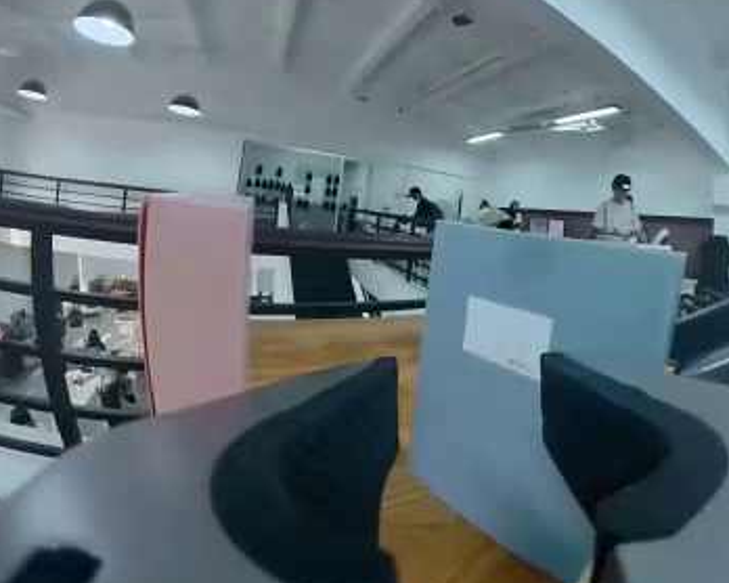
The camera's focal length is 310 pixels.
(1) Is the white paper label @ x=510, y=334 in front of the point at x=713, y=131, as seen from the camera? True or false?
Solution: true
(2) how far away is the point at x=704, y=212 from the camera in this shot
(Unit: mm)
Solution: around 2806mm
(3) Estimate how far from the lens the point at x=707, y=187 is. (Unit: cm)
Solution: around 270.1cm
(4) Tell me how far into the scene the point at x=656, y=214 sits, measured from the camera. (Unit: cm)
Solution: around 352.4cm
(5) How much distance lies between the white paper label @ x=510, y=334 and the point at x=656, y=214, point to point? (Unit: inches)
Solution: around 220.6in
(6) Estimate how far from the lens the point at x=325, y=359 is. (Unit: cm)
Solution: around 71.0cm
